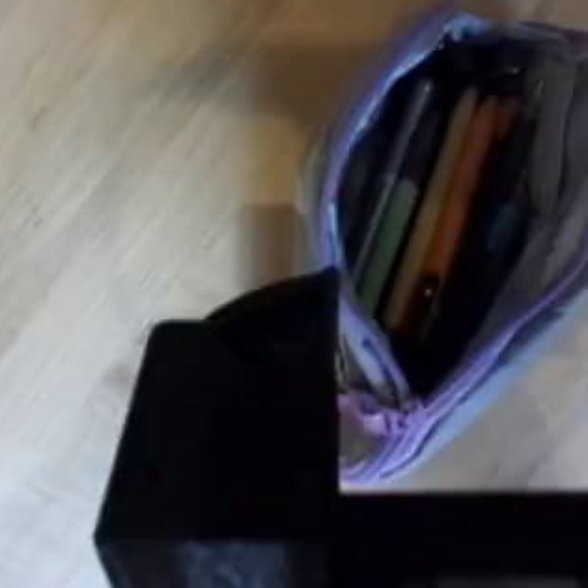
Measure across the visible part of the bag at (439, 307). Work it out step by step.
Real size ≈ 18.8 cm
Edge pixels: (405, 471), (499, 25)
Apparent size = √((499 − 405)² + (471 − 25)²) = 456 px
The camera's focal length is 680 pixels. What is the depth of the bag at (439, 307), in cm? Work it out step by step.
Depth = focal length × real size ÷ apparent size = 680 × 18.8 ÷ 456 = 28.0 cm
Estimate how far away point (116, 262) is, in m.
0.335
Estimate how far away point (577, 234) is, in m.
0.260
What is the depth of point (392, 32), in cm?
32.2
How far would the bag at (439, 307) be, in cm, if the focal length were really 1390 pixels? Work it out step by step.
Depth = focal length × real size ÷ apparent size = 1390 × 18.8 ÷ 456 = 57.3 cm
